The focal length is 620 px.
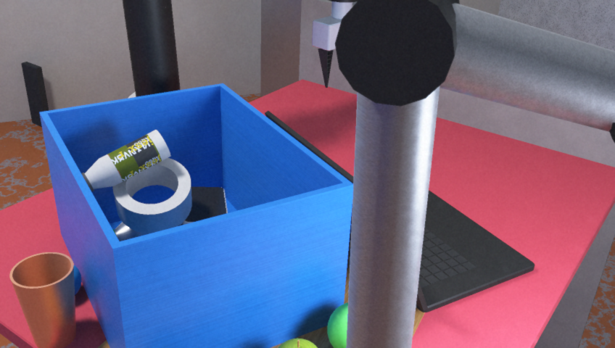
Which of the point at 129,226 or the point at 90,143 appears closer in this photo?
the point at 129,226

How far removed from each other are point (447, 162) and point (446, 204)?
0.677 feet

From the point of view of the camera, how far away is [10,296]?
905mm

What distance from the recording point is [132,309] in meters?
0.686

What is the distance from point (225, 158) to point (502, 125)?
2.305ft

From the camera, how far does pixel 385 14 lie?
35.5cm

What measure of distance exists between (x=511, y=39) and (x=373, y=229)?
15.4cm

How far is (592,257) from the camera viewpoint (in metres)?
1.456

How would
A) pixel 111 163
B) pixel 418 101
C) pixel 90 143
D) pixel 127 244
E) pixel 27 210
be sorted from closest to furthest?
pixel 418 101
pixel 127 244
pixel 111 163
pixel 90 143
pixel 27 210

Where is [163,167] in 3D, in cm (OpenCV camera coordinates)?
(-21.9, -1.0, 95.1)

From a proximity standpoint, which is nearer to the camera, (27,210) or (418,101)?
(418,101)

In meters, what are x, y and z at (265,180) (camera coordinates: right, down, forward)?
(-0.066, 0.011, 0.988)

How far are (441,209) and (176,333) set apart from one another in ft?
1.900

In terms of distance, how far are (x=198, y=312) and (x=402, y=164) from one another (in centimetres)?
41.7

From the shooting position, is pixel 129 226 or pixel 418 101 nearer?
pixel 418 101

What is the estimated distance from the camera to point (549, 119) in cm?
139.6

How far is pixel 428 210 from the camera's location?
113.3 centimetres

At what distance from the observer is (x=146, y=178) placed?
96.7cm

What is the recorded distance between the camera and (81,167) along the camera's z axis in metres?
1.002

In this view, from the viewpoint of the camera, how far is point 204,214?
3.181ft

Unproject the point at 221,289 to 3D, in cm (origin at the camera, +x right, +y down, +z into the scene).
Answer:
(-10.2, 13.7, 74.2)

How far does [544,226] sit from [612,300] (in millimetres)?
1075

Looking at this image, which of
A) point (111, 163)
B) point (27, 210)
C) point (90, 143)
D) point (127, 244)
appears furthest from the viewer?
point (27, 210)
